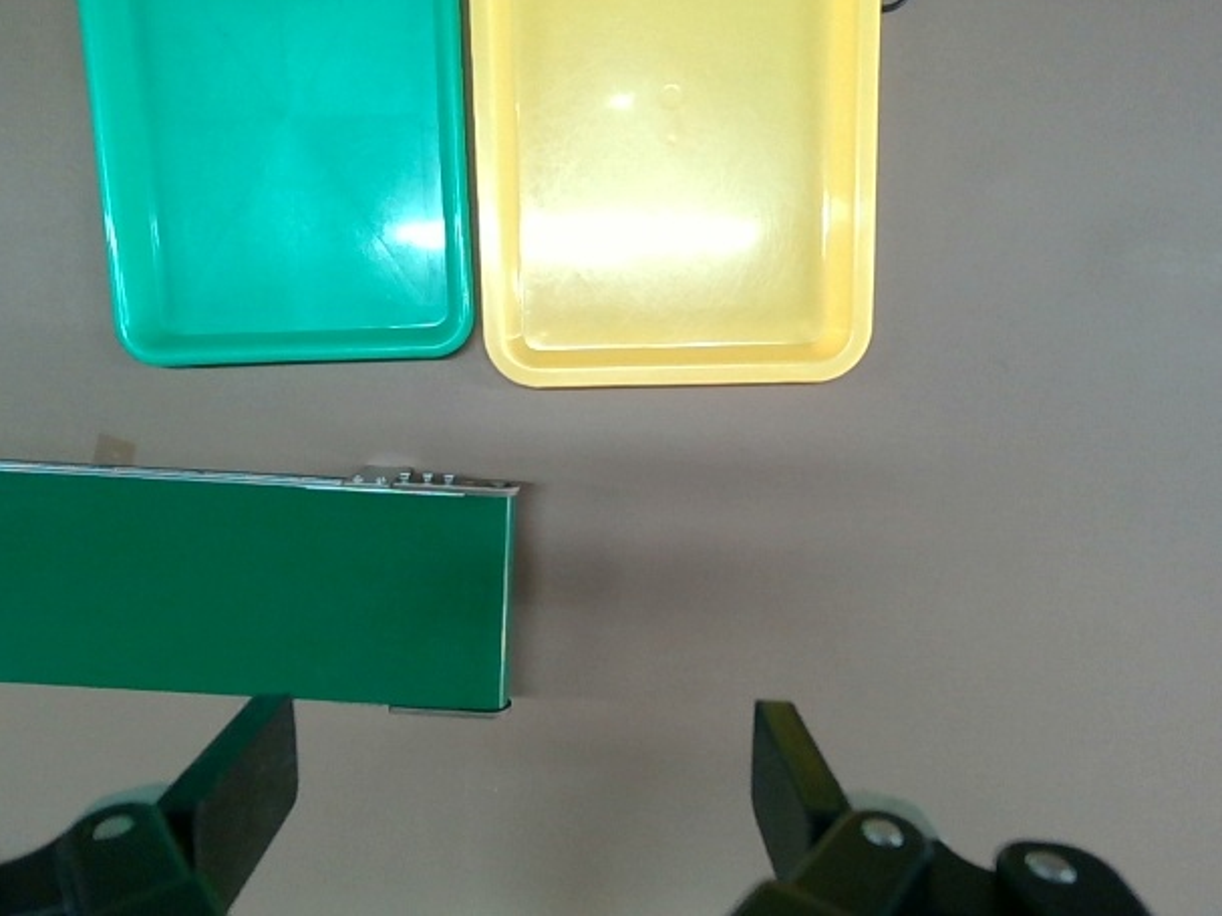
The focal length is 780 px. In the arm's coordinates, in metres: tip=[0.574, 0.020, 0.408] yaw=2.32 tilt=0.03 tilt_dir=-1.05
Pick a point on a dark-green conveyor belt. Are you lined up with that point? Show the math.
Dark-green conveyor belt: pixel (216, 584)
Where the gripper would land: (578, 455)
Gap right in the picture ≈ -0.241 m
Gap up in the picture ≈ -0.075 m
Picture right, in the arm's axes = (cos(yaw), sin(yaw)) = (cos(2.32), sin(2.32)) = (-0.681, 0.732)
Picture up, in the arm's axes = (-sin(yaw), cos(yaw)) = (-0.732, -0.681)
Move = gap right × picture right + gap up × picture up = -0.241 × (-0.681, 0.732) + (-0.075) × (-0.732, -0.681) = (0.219, -0.125) m
New position = tip + move = (0.574, 0.020) + (0.219, -0.125) = (0.793, -0.105) m
Distance to move = √(0.219² + (-0.125)²) = 0.252 m
Lined up (within 0.02 m)? 0.252 ≥ 0.02, so no
